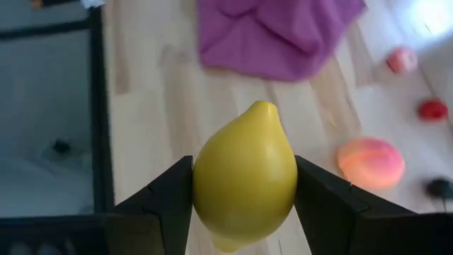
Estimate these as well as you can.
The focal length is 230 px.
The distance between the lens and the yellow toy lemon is 81 mm.
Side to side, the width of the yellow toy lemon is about 44 mm.
